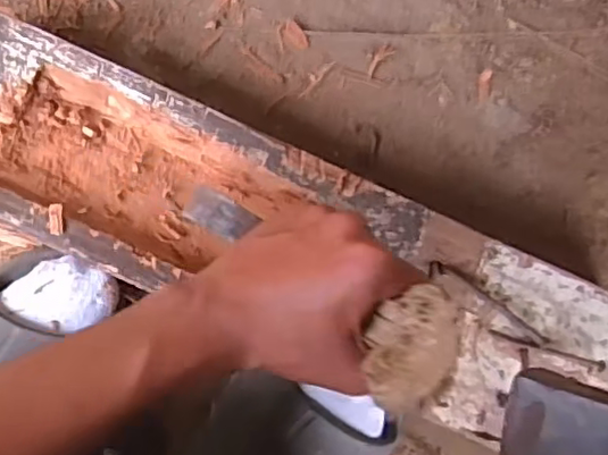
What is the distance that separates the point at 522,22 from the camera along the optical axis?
0.597 meters

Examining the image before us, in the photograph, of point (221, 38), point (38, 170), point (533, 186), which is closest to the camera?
point (38, 170)

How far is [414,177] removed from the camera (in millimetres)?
573

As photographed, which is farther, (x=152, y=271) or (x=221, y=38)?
(x=221, y=38)

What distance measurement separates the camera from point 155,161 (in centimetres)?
48.6

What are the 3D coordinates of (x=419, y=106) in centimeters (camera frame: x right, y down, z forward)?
(9.1, -10.2, 56.8)

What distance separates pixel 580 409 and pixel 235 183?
261mm

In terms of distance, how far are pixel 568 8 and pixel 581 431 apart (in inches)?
16.03

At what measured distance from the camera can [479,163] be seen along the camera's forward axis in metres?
0.586

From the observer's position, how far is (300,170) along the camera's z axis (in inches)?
19.39

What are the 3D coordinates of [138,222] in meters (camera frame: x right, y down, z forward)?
(-0.122, -0.004, 0.484)

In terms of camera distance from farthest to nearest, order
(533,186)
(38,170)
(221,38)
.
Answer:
(533,186) → (221,38) → (38,170)

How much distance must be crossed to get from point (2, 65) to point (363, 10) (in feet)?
0.946

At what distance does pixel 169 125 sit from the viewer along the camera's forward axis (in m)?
0.471

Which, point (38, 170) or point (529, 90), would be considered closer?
point (38, 170)

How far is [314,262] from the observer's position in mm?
350

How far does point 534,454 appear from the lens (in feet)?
1.137

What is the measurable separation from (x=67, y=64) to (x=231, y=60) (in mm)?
138

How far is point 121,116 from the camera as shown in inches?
18.61

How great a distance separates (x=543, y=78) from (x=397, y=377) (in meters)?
0.369

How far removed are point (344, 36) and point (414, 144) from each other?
0.104m

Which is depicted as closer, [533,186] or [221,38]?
[221,38]

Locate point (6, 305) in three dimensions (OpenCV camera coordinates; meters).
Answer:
(-0.220, 0.058, 0.479)
